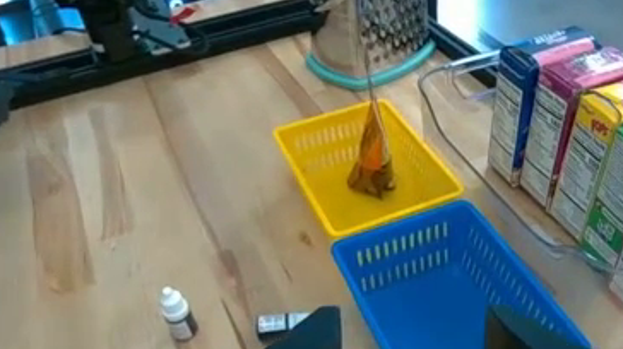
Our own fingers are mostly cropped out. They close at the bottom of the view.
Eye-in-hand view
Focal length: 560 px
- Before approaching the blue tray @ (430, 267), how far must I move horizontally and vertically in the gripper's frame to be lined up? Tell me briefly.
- Move 3.5 cm right and 11.8 cm down.
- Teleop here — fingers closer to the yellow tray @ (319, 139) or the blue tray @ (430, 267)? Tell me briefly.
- Closer one's the blue tray.
